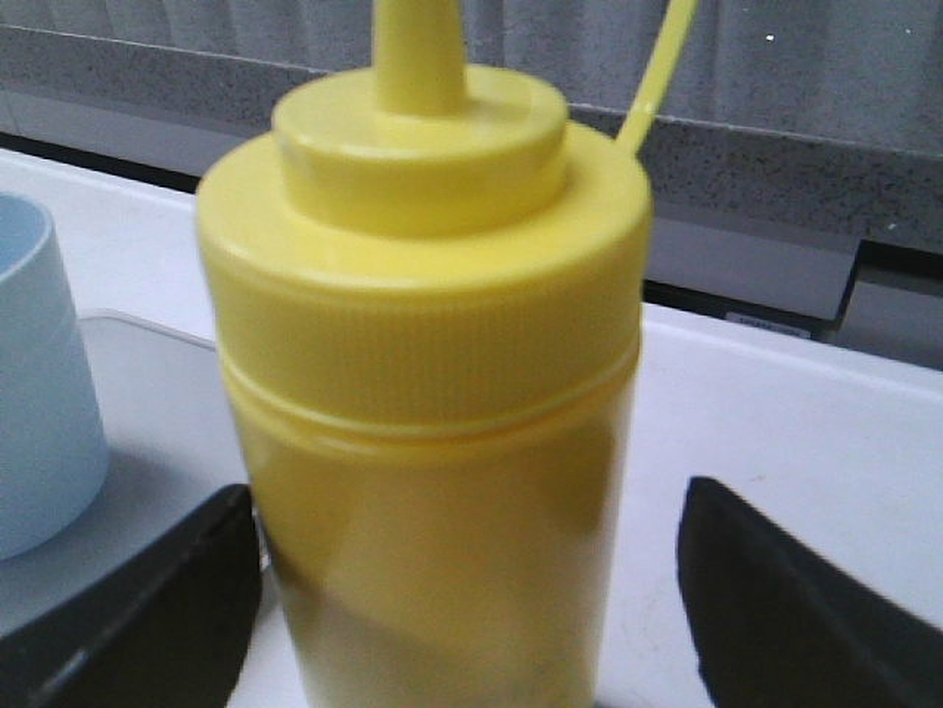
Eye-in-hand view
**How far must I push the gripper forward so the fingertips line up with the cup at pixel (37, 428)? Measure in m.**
about 0.066 meters

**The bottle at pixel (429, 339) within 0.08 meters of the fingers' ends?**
yes

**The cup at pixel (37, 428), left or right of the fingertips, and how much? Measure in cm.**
left 11.2 centimeters

